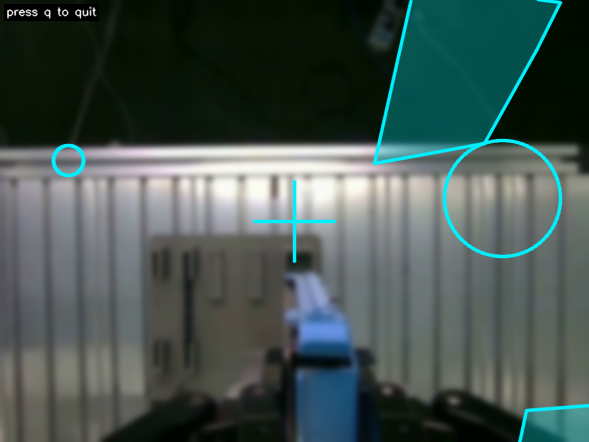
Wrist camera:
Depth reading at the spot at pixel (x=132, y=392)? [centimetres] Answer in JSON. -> {"result_cm": 44.8}
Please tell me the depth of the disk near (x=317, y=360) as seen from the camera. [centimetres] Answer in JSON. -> {"result_cm": 12.5}
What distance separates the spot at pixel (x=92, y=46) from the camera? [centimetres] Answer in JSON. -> {"result_cm": 127.7}
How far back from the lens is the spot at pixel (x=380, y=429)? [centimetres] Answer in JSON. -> {"result_cm": 9.5}
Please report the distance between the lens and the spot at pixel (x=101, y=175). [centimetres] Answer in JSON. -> {"result_cm": 44.4}
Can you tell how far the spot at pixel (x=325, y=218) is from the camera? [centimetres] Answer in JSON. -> {"result_cm": 45.0}
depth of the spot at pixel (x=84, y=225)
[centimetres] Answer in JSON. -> {"result_cm": 44.4}
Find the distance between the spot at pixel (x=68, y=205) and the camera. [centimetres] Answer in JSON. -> {"result_cm": 44.3}
